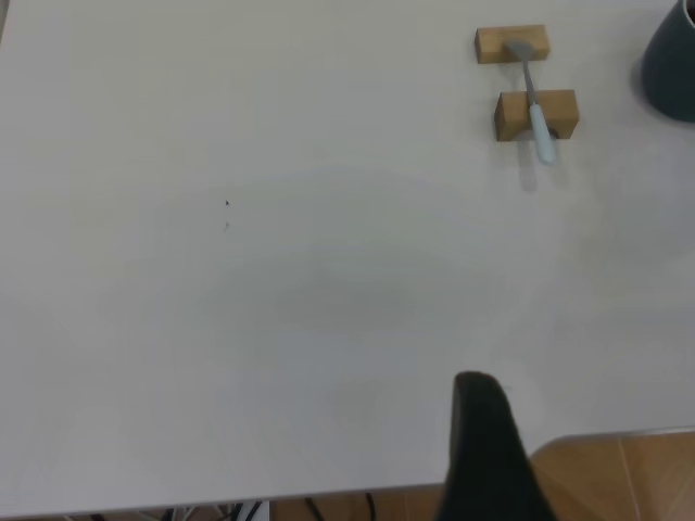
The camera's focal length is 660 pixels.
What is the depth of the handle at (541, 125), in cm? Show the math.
Physical span ≈ 5.1 cm
Endpoints: (537, 103), (548, 164)
Span in pixels = sqrt((548 - 537)^2 + (164 - 103)^2) = 62 px
Depth = focal length * physical span / span in pixels = 660 * 5.1 / 62 = 54.3 cm
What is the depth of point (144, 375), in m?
0.488
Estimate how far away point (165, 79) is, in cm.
61.0
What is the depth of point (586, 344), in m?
0.483
